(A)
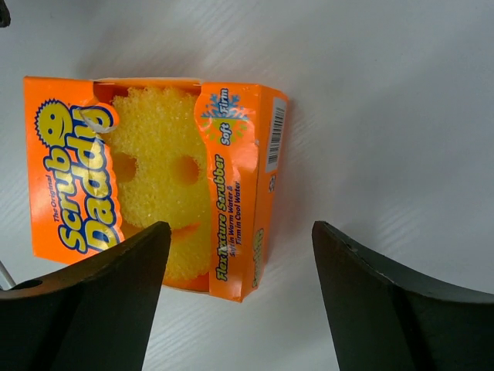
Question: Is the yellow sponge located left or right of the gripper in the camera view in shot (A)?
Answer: left

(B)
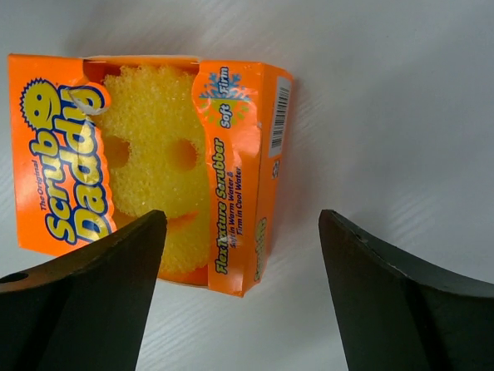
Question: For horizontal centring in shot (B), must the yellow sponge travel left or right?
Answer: right

